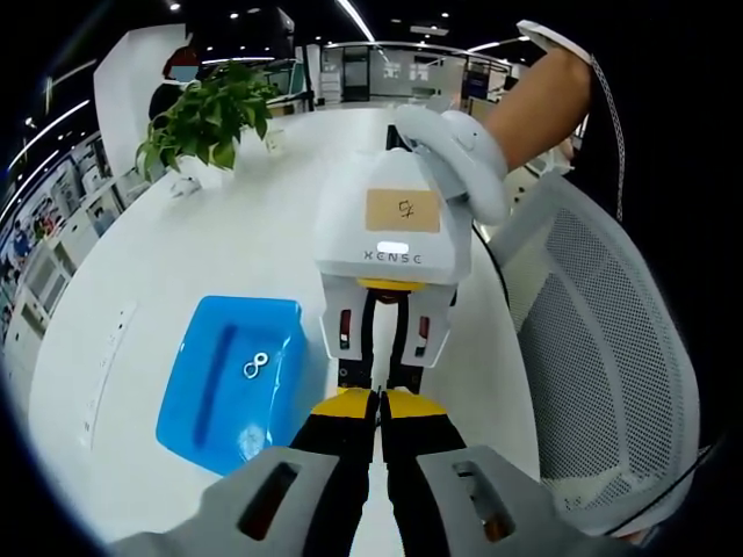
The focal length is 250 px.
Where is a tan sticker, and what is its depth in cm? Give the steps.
Pixel: (392, 209)
Opposite edges: (366, 209), (438, 212)
Size in the image = √((438 − 366)² + (212 − 209)²) = 72 px
Actual size ≈ 2.5 cm
Distance from the camera = focal length × actual size / size in the image = 250 × 2.5 / 72 = 8.7 cm
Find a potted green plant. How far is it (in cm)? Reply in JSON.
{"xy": [202, 127], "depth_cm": 35.6}
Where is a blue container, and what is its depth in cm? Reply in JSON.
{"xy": [221, 417], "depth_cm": 17.7}
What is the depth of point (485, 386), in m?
0.211
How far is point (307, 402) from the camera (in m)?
0.202
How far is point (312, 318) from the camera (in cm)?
26.8
